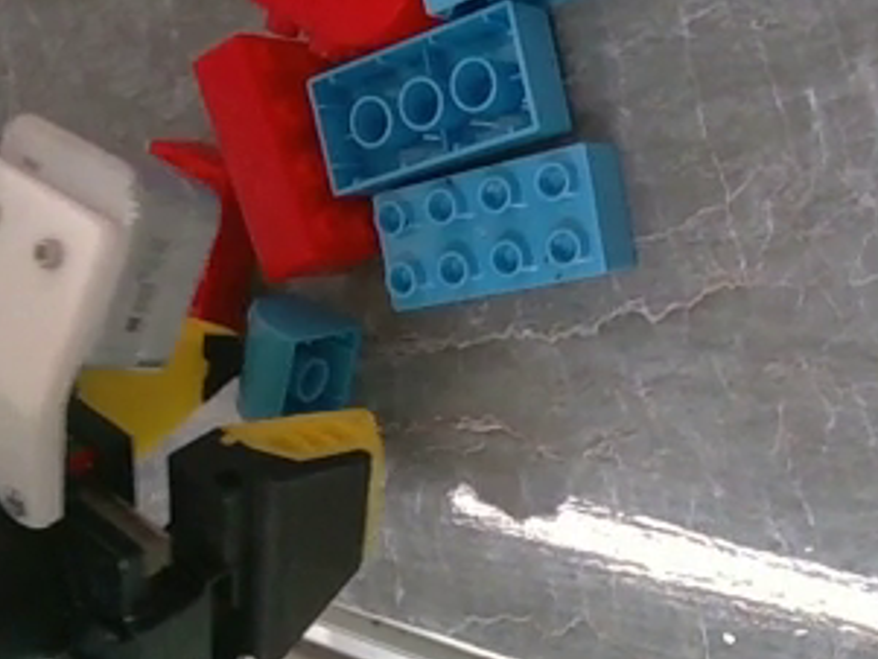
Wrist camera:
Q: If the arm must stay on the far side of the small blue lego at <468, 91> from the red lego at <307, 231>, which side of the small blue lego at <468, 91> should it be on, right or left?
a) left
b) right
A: b
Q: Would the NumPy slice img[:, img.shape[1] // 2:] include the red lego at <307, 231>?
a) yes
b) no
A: b
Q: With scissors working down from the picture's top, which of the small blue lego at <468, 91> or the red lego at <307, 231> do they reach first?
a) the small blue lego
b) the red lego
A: a
